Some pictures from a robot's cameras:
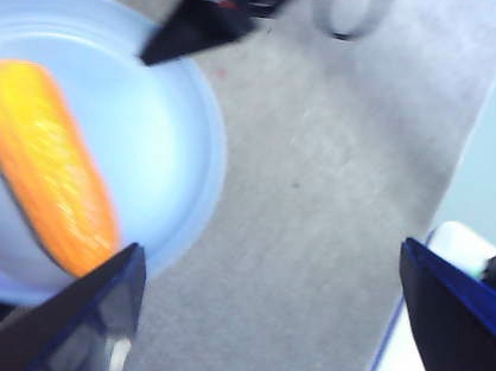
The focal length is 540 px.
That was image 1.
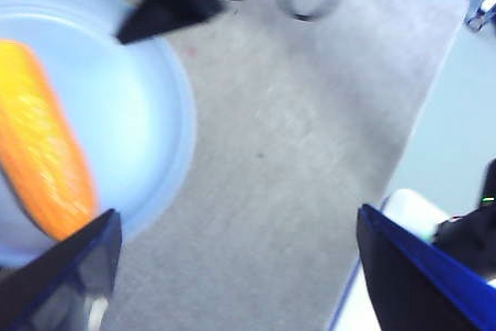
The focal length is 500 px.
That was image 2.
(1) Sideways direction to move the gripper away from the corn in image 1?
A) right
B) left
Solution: A)
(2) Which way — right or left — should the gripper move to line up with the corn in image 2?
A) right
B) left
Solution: B)
